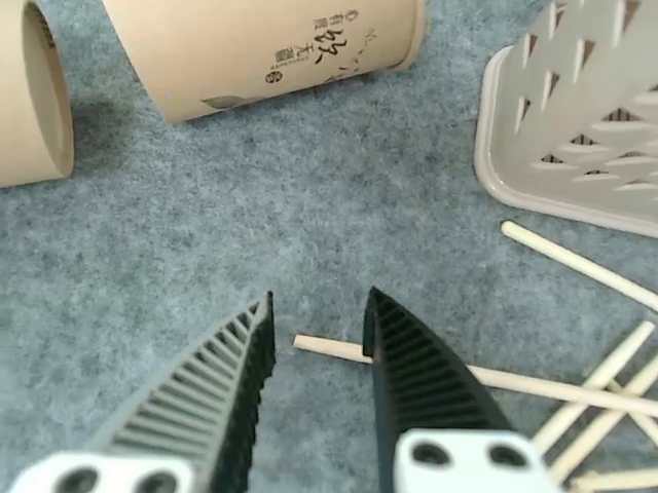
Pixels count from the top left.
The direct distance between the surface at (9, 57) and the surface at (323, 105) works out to 11.1 centimetres.
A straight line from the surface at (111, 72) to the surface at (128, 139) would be 3.1 centimetres long.
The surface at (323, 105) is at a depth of 19.8 centimetres.
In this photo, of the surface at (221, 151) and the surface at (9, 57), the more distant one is the surface at (221, 151).
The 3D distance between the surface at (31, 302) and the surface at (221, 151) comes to 9.1 centimetres.
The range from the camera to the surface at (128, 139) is 19.1 centimetres.
